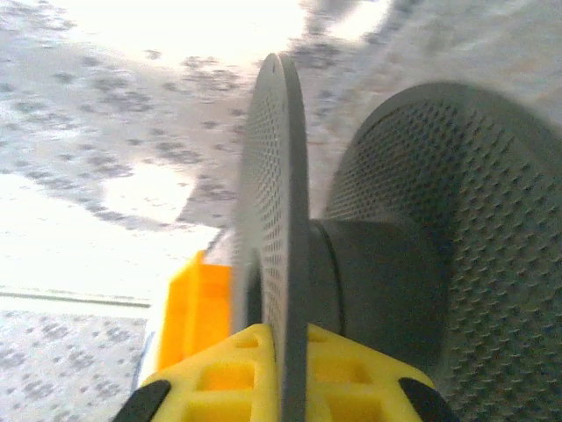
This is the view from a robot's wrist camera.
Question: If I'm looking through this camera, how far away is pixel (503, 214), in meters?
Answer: ~0.134 m

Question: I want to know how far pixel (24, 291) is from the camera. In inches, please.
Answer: ~29.6 in

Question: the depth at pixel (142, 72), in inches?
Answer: ~11.5 in

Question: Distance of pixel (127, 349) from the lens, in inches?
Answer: ~32.0 in

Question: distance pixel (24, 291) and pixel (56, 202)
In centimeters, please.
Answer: ~43.6 cm

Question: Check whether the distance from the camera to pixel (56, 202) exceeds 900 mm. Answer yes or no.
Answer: no

